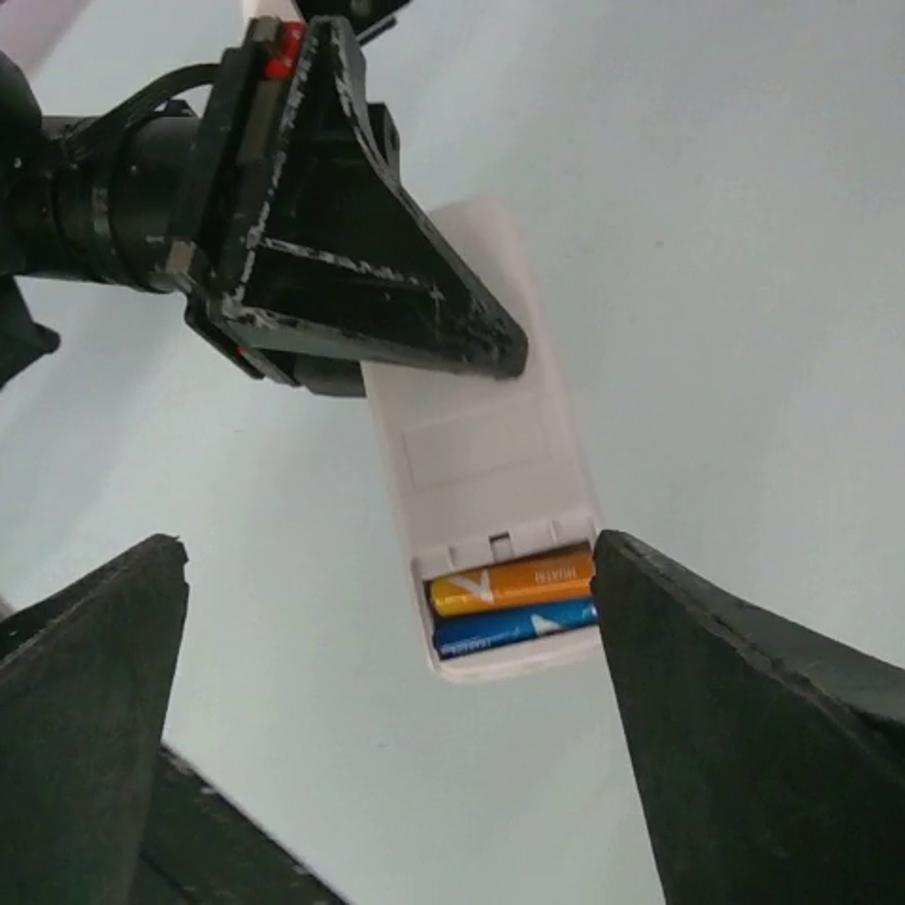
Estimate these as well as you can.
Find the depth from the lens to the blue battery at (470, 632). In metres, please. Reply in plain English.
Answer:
Measured from the camera, the blue battery at (470, 632) is 0.209 metres away.
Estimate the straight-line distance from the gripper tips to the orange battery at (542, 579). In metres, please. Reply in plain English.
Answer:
The straight-line distance between the gripper tips and the orange battery at (542, 579) is 0.068 metres.
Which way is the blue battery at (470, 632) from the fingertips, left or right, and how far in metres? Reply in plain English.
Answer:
Seen from the wrist camera, the blue battery at (470, 632) is offset from the fingertips by 0.021 metres to the right.
